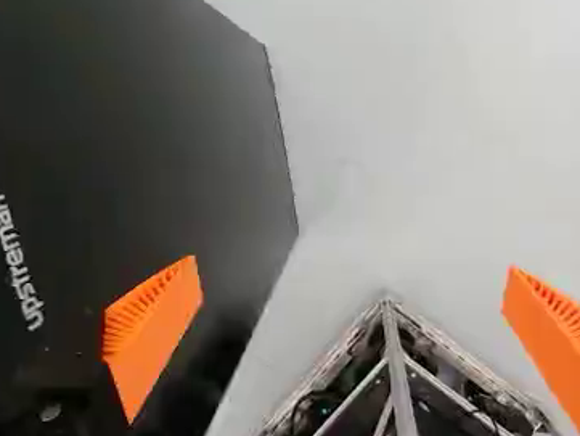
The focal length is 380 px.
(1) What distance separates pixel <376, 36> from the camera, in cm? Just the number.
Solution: 83.1
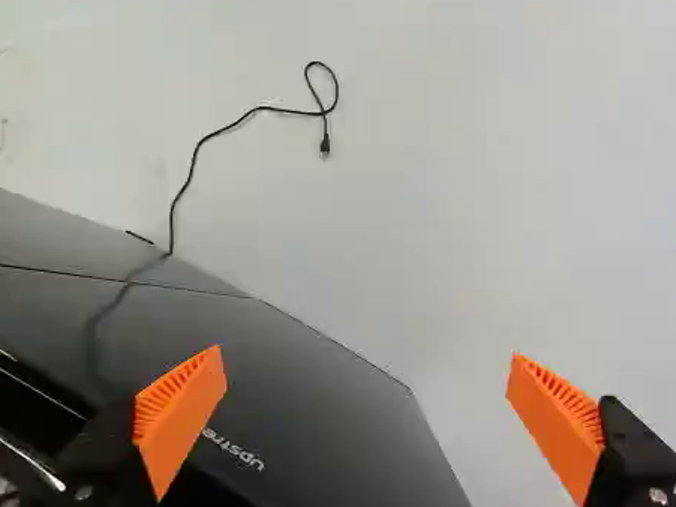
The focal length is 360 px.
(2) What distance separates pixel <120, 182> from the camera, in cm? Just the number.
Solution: 111.8
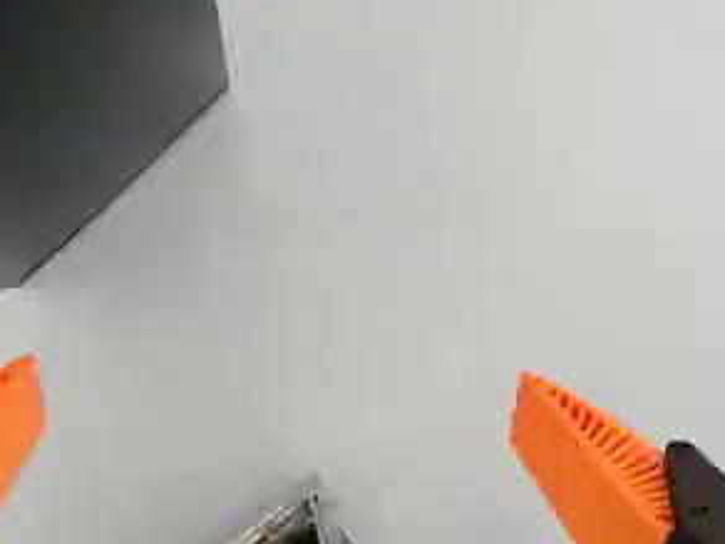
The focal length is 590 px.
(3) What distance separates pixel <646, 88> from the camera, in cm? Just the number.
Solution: 104.9
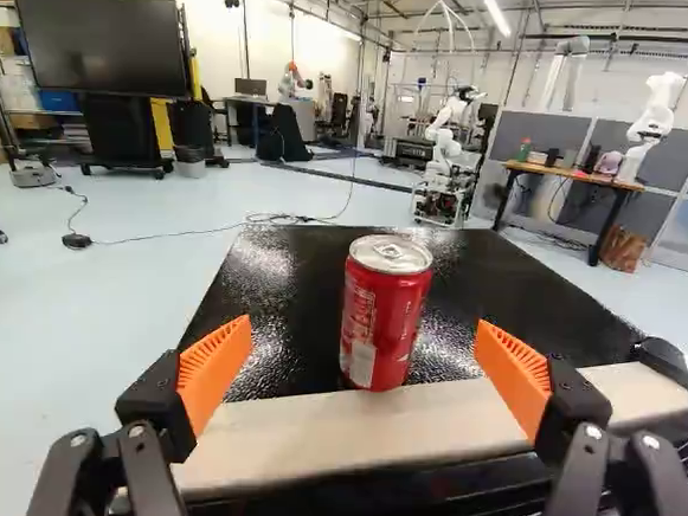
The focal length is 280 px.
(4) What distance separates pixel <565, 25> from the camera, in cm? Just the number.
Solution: 581.3
